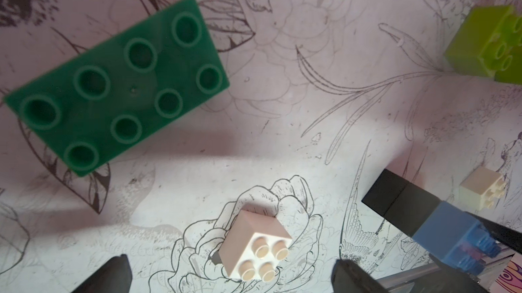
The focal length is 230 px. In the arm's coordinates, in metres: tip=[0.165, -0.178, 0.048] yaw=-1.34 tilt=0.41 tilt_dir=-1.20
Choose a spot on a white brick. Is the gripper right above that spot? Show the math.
White brick: at (254, 245)
Going straight down, the gripper lands at: (205, 210)
Offset right in the picture ~ 0.021 m
Offset up in the picture ~ -0.014 m
Picture right, in the arm's axes = (cos(yaw), sin(yaw)) = (cos(-1.34), sin(-1.34)) = (0.229, -0.973)
Picture up, in the arm's axes = (-sin(yaw), cos(yaw)) = (0.973, 0.229)
Move = offset right * picture right + offset up * picture up = 0.021 * (0.229, -0.973) + (-0.014) * (0.973, 0.229) = (-0.009, -0.024) m
New position = tip + move = (0.165, -0.178) + (-0.009, -0.024) = (0.156, -0.202) m
Distance to move = sqrt((-0.009)**2 + (-0.024)**2) = 0.026 m
Lined up (within 0.02 m)? 0.026 >= 0.02, so no
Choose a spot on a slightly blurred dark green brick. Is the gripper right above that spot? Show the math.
Slightly blurred dark green brick: at (117, 86)
Going straight down, the gripper lands at: (205, 210)
Offset right in the picture ~ -0.031 m
Offset up in the picture ~ 0.072 m
Picture right, in the arm's axes = (cos(yaw), sin(yaw)) = (cos(-1.34), sin(-1.34)) = (0.229, -0.973)
Picture up, in the arm's axes = (-sin(yaw), cos(yaw)) = (0.973, 0.229)
Move = offset right * picture right + offset up * picture up = -0.031 * (0.229, -0.973) + 0.072 * (0.973, 0.229) = (0.063, 0.047) m
New position = tip + move = (0.165, -0.178) + (0.063, 0.047) = (0.228, -0.131) m
Distance to move = sqrt(0.063**2 + 0.047**2) = 0.079 m
Lined up (within 0.02 m)? 0.079 >= 0.02, so no
